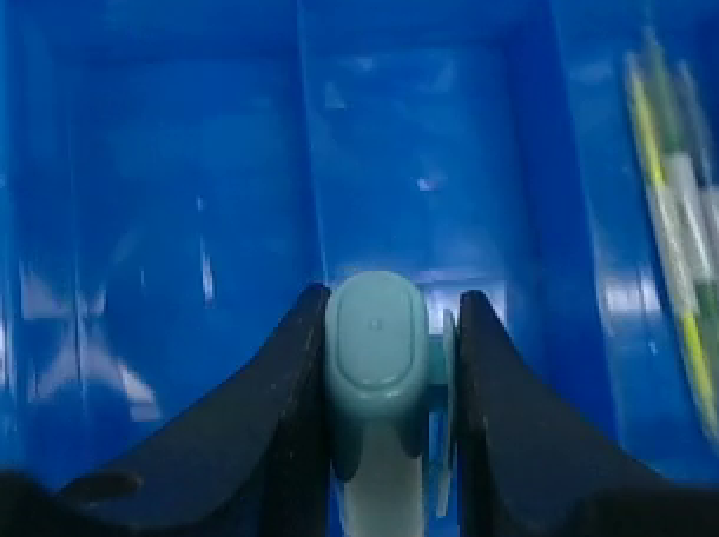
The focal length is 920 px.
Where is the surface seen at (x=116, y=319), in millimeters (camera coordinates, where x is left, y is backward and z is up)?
(81, -320, -17)

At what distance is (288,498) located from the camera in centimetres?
9.7

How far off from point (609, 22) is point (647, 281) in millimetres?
99

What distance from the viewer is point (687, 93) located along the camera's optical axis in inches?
13.51

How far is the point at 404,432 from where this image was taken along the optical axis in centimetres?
12.5

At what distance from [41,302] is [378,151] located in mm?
129

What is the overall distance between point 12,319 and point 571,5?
20.6 cm

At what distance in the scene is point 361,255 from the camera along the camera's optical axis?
0.33 metres

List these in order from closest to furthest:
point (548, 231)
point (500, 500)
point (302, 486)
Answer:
point (500, 500)
point (302, 486)
point (548, 231)

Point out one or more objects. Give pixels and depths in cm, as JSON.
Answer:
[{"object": "blue tray", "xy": [53, 149], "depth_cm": 29.9}, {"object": "teal-capped marker", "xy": [378, 373], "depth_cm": 12.2}]

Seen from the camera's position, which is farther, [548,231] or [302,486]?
[548,231]

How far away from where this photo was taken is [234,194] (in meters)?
0.33

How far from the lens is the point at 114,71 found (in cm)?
32.8

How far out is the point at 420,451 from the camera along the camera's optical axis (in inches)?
5.14

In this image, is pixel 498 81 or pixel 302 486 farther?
pixel 498 81

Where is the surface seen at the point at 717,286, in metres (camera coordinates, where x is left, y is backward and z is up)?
(-0.134, -0.334, -0.007)

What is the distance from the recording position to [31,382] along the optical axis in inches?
9.73
